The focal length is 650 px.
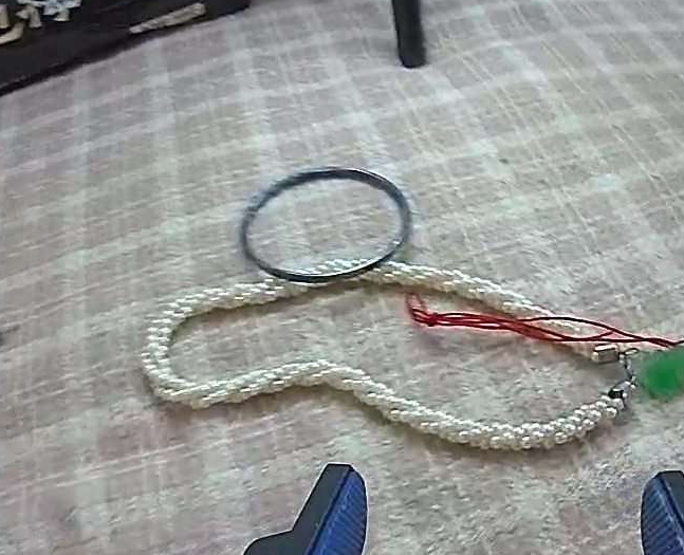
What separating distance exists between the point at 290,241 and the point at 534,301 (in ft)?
0.332

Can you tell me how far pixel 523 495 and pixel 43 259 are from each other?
0.225 meters

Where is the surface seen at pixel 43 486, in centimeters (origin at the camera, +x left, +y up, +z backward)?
(11.1, -7.1, -21.0)

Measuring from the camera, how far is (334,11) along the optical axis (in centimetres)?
38.1

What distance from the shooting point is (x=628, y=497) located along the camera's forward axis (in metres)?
0.187

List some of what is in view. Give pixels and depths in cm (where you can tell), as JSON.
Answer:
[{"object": "green jade-like pendant", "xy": [673, 370], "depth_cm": 21.1}, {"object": "thin dark metal ring bangle", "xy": [324, 224]}, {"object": "thick white twisted pearl necklace", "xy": [329, 380]}, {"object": "pink-and-cream checked blanket", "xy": [499, 158], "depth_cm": 28.8}]

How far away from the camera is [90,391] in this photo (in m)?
0.233

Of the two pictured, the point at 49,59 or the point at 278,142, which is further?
the point at 49,59

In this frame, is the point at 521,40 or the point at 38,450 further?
the point at 521,40

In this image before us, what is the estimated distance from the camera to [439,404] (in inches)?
8.58

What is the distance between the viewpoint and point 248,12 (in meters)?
0.389

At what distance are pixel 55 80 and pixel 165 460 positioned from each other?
266 millimetres

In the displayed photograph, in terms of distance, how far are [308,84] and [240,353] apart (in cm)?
16.2

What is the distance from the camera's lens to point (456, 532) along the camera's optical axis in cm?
19.0

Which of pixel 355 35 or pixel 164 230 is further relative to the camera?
pixel 355 35

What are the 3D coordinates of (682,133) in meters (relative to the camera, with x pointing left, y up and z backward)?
(-0.168, 0.076, -0.292)

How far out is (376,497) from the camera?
0.199 meters

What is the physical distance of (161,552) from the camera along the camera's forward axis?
194 mm
